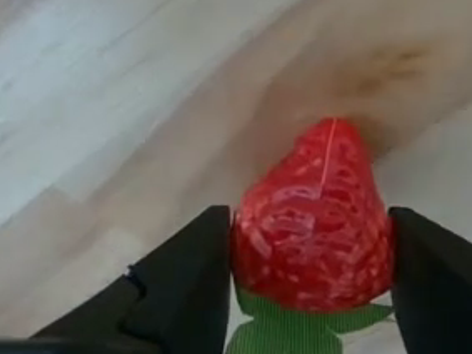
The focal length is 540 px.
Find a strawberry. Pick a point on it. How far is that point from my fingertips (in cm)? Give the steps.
Where the fingertips would meet: at (308, 230), depth ≈ 11.0 cm
Strawberry: at (311, 232), depth ≈ 8.5 cm
Forward = object depth − fingertip depth = 8.5 − 11.0 = -2.5 cm
Right of the fingertips ≈ -0.2 cm
Down from the fingertips ≈ -0.4 cm
Straight-line distance = √(forward² + right² + down²) = √((-2.5)² + (-0.2)² + (-0.4)²) = 2.5 cm
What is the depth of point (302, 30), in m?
0.089
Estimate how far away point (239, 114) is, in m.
0.100
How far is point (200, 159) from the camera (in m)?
0.107
